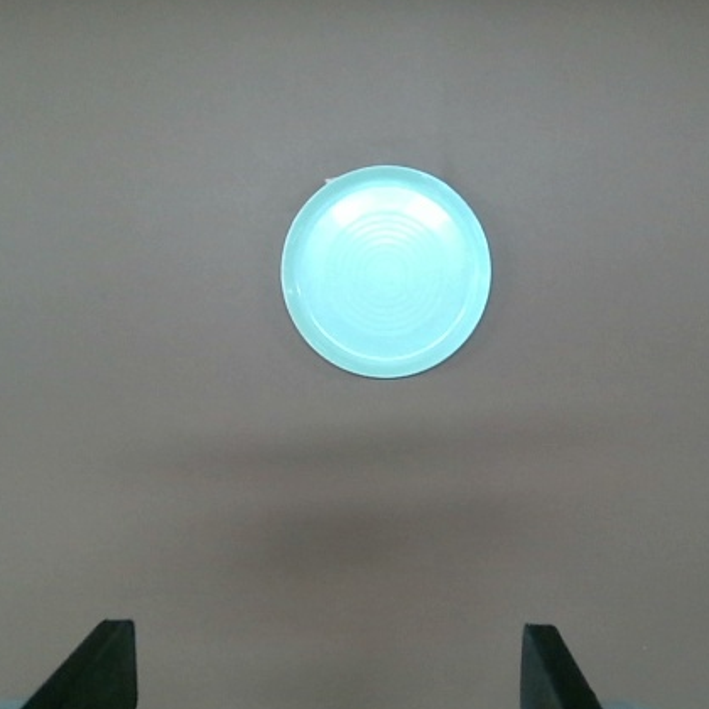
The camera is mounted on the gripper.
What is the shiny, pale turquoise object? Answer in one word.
Plate

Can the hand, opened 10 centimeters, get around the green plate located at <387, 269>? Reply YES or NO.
NO

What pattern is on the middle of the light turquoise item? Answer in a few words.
Concentric rings

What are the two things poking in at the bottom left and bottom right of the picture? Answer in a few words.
The gripper's dark fingers

